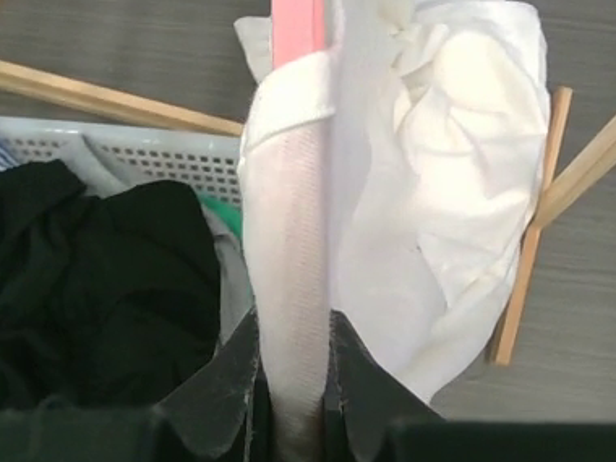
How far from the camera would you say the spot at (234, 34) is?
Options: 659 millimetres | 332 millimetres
659 millimetres
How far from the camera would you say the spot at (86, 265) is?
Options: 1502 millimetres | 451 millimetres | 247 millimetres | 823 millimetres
451 millimetres
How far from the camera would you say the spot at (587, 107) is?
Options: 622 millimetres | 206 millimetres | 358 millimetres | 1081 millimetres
622 millimetres
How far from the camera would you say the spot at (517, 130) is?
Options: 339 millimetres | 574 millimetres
574 millimetres
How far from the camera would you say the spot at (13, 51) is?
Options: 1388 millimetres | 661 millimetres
661 millimetres
